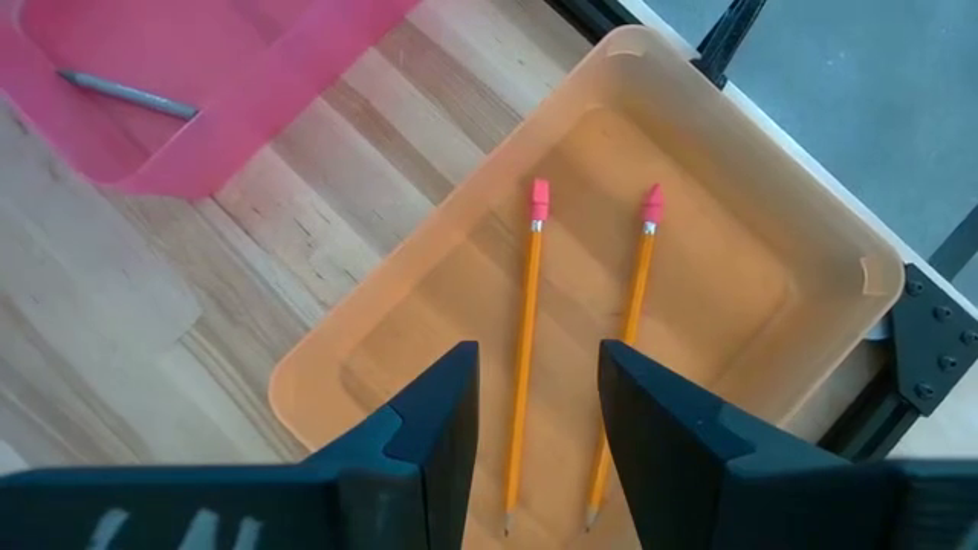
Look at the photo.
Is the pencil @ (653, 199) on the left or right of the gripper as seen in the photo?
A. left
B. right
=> B.
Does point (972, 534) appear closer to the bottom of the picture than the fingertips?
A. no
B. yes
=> B.
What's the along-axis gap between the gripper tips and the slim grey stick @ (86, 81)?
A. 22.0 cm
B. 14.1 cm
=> A.
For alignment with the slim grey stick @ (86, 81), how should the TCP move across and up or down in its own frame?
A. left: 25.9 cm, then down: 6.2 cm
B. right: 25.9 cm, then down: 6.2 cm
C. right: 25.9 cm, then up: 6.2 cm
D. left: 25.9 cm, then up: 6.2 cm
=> D.
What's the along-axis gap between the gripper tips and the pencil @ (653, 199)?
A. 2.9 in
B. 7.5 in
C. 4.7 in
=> B.
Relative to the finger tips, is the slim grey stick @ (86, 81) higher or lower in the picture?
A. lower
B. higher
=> B.
